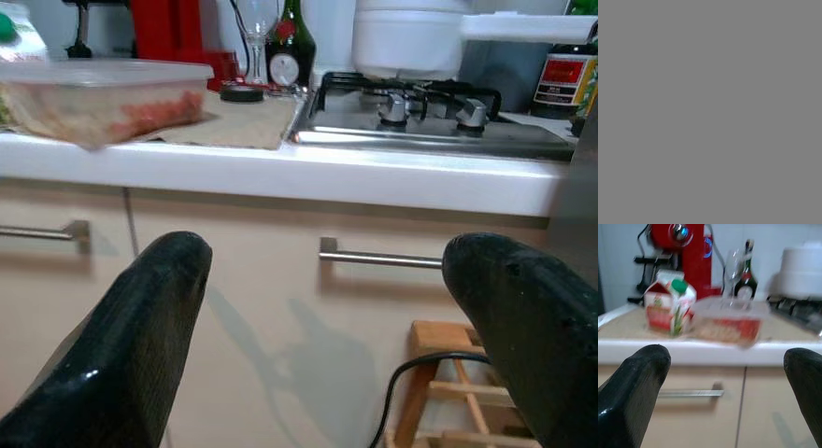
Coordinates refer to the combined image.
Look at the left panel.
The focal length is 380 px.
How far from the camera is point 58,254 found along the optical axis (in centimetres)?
40.5

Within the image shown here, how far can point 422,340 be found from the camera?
370 mm

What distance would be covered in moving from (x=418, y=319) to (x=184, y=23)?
0.598m

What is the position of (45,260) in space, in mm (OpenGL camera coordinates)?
(-278, -45, -411)

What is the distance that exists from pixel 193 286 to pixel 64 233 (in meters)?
0.353

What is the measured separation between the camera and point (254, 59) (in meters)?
0.741

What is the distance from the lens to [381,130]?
372 mm

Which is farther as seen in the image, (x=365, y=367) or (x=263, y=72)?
(x=263, y=72)

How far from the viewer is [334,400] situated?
17.93 inches

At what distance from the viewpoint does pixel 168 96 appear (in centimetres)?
38.5

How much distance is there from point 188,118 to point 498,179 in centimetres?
31.9

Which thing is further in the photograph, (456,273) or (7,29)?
(7,29)

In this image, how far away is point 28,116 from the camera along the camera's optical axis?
34.7 centimetres

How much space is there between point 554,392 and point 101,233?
1.347 feet

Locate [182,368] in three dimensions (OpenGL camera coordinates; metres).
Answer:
(-0.026, -0.033, -0.084)

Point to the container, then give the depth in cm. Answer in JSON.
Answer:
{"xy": [103, 97], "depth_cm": 33.6}

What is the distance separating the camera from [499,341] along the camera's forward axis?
8.2cm

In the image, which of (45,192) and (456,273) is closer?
(456,273)
